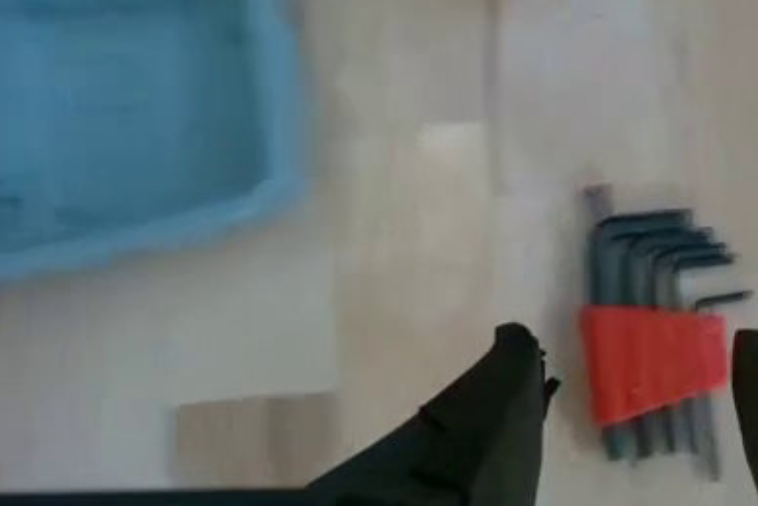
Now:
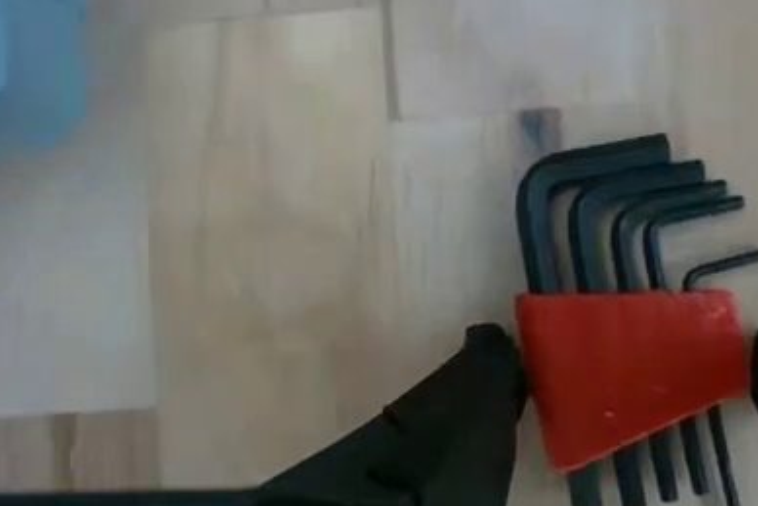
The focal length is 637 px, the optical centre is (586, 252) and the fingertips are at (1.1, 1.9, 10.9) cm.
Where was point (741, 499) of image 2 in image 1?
[719, 457]
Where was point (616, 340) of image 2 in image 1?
[642, 339]
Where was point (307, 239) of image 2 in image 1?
[441, 275]
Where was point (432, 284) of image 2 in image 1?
[525, 305]
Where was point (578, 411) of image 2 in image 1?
[615, 385]
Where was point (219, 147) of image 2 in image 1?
[383, 217]
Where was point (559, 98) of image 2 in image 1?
[611, 178]
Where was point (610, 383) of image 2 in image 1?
[637, 369]
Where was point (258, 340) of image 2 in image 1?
[407, 344]
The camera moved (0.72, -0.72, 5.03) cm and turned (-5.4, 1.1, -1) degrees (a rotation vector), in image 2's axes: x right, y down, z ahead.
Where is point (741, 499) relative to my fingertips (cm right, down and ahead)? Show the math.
Match in image 1: (719, 457)
Lens distortion: small
Without the rotation = (719, 457) rotated by (5.4, -1.1, 1) degrees = (700, 394)
Shift in y = 394 - 499 = -105 px
Pixels from centre = 394 - 252 = 142 px
Depth = (focal length · move down - pixels from centre · move ahead) / shift = (637 · (-0.72) - 142 · 5.03) / (-105) = (-458.64 - 714.26) / (-105) = -1172.9 / (-105) = 11.2 cm
Right of the camera = (x - centre x) · depth / focal length = (741 - 586) · 11.2 / 637 = 2.7 cm
Down from the camera = (y - centre y) · depth / focal length = (499 - 252) · 11.2 / 637 = 4.3 cm
From the fingertips = (right, down, depth) - fingertips = (2.7, 4.3, 11.2) - (1.1, 1.9, 10.9) = (1.6, 2.4, 0.3) cm
Would the fingertips close on that exact spot? no
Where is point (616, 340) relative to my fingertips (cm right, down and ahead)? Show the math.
Match in image 1: (642, 339)
Lens distortion: small
Without the rotation = (642, 339) rotated by (5.4, -1.1, 1) degrees = (628, 279)
Shift in y = 279 - 340 = -61 px
Pixels from centre = 279 - 252 = 27 px
Depth = (focal length · move down - pixels from centre · move ahead) / shift = (637 · (-0.72) - 27 · 5.03) / (-61) = (-458.64 - 135.81) / (-61) = -594.45 / (-61) = 9.7 cm
Right of the camera = (x - centre x) · depth / focal length = (616 - 586) · 9.7 / 637 = 0.5 cm
Down from the camera = (y - centre y) · depth / focal length = (340 - 252) · 9.7 / 637 = 1.3 cm
From the fingertips = (right, down, depth) - fingertips = (0.5, 1.3, 9.7) - (1.1, 1.9, 10.9) = (-0.6, -0.6, -1.2) cm
Would the fingertips close on that exact spot? yes
